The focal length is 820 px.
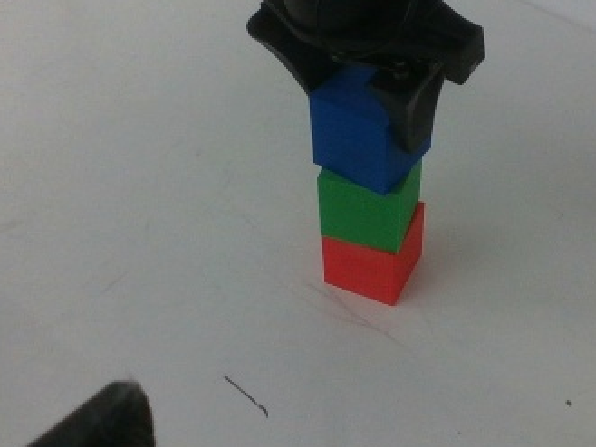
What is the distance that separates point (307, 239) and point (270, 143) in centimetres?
9.8

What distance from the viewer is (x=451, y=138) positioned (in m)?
0.624

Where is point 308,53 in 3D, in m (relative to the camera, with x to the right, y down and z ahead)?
(0.005, -0.084, 0.402)

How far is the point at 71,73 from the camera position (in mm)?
694

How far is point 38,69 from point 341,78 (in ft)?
1.209

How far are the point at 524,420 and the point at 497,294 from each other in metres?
0.090

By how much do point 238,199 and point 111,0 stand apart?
0.280 meters

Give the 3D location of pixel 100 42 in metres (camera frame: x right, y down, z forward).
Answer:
(-0.169, -0.155, 0.719)

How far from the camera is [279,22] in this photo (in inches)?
15.41

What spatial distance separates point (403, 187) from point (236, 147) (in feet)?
0.686

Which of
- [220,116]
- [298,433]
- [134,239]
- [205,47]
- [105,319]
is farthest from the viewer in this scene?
[205,47]

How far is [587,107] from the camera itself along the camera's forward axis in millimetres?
636

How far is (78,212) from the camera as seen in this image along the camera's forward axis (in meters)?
0.592

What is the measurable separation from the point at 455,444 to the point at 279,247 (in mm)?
180

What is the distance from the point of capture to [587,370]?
487 mm

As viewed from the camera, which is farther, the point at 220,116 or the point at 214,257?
the point at 220,116

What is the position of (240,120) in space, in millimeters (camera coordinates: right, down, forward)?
(-45, -81, 643)

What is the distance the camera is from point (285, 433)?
0.470 metres

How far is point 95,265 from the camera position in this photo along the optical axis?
560mm

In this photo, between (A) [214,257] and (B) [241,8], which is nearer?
(A) [214,257]

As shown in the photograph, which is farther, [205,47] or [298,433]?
[205,47]

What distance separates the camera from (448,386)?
48.3cm

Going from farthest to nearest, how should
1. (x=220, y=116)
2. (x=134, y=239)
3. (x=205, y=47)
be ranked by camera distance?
(x=205, y=47), (x=220, y=116), (x=134, y=239)
